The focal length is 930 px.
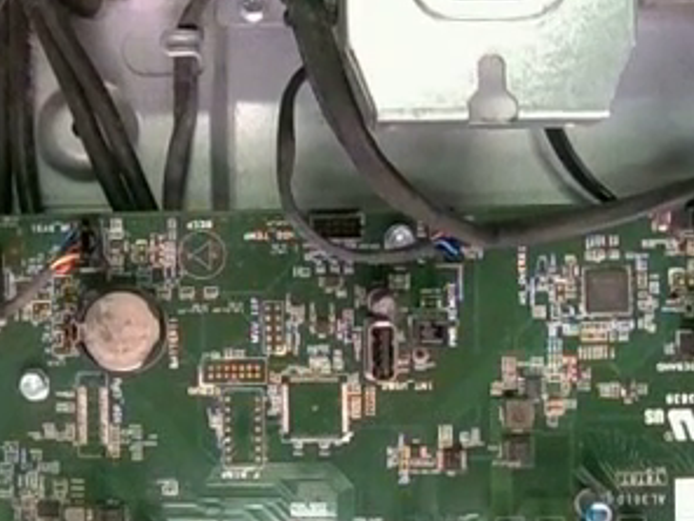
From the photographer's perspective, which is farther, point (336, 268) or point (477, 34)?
point (336, 268)

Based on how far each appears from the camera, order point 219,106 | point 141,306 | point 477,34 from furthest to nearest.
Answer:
point 219,106 → point 141,306 → point 477,34

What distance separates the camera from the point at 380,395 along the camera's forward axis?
0.780 ft

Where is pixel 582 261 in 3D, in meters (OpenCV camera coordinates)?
(0.059, 0.000, 0.240)

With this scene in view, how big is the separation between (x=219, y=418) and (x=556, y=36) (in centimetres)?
12.9

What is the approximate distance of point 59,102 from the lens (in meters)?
0.250

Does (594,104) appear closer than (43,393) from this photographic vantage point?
Yes

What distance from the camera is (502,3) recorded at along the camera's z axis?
0.516 feet

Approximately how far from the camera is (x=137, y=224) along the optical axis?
235 mm

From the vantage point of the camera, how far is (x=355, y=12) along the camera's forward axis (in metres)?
0.156

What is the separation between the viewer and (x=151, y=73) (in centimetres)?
25.4

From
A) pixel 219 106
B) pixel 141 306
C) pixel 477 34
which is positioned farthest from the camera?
pixel 219 106

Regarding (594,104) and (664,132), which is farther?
(664,132)

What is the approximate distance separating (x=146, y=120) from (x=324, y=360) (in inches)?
3.24

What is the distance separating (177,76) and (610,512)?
0.158m

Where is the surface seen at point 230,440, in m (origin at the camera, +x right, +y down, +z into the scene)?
(-0.030, 0.046, 0.236)

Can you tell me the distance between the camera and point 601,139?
0.253 m

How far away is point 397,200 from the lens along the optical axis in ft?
0.606

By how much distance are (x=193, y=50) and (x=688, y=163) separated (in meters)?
0.136

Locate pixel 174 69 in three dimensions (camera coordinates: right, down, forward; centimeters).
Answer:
(-4.7, -5.2, 25.1)

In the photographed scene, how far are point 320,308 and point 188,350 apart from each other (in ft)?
0.116

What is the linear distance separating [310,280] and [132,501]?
73mm

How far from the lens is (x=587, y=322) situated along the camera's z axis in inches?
9.46
